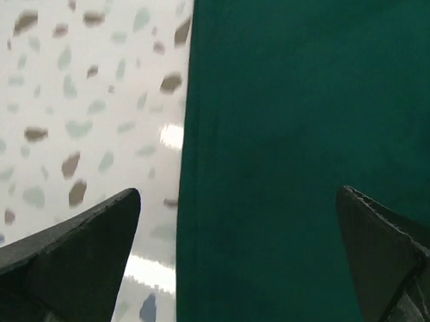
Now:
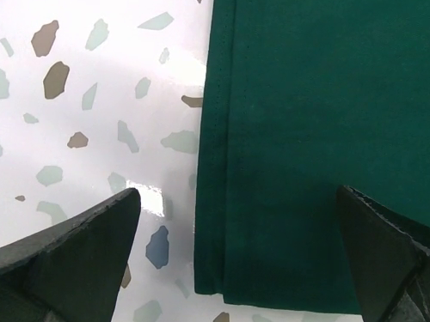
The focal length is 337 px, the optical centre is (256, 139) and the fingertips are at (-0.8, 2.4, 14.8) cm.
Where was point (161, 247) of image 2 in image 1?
[150, 310]
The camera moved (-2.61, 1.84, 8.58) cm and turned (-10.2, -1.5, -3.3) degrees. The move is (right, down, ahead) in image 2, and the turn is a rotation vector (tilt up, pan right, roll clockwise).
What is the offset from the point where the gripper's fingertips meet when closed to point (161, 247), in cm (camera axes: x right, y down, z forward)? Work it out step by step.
Match in image 1: (150, 310)
Lens distortion: small, but there's too little parallax to triangulate reliably
Estimated depth ≈ 17.0 cm
Right of the camera = (x - centre x) · depth / focal length = (161 - 256) · 17.0 / 337 = -4.8 cm
Down from the camera = (y - centre y) · depth / focal length = (247 - 139) · 17.0 / 337 = 5.4 cm
Offset = (right, down, depth) - fingertips = (-4.8, 5.4, 17.0) - (-0.8, 2.4, 14.8) = (-4.0, 3.0, 2.2) cm
Between the fingers? no
